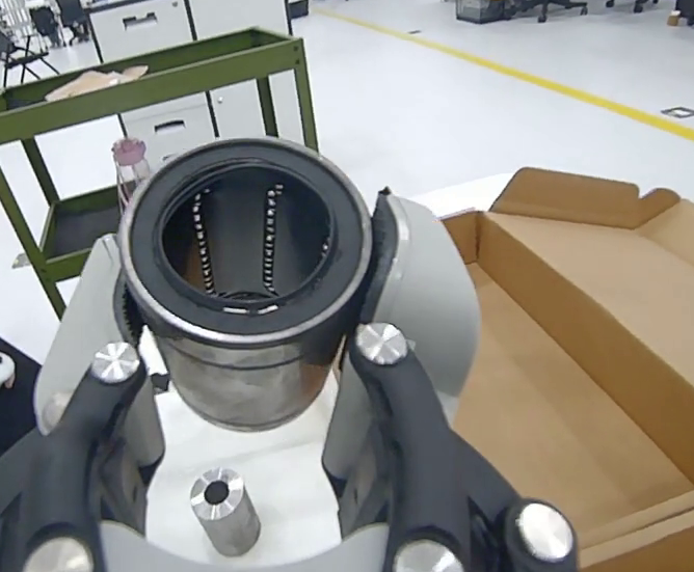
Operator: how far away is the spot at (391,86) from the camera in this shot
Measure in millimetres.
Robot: The depth of the spot at (391,86) is 3086 millimeters.
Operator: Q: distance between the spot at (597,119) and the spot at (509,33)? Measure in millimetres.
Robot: The spot at (597,119) and the spot at (509,33) are 1799 millimeters apart.
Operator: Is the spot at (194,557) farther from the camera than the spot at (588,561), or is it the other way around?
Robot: Of the spot at (194,557) and the spot at (588,561), the one with the larger depth is the spot at (194,557).
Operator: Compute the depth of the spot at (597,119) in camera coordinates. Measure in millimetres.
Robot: The spot at (597,119) appears at a camera distance of 2266 millimeters.
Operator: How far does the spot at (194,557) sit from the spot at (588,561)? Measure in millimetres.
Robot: The actual distance between the spot at (588,561) and the spot at (194,557) is close to 250 millimeters.
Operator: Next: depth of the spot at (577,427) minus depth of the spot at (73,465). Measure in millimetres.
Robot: Taking the spot at (73,465) as the reference, the spot at (577,427) is farther away by 334 millimeters.
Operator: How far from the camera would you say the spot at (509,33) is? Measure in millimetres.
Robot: The z-distance from the camera to the spot at (509,33) is 3668 millimeters.
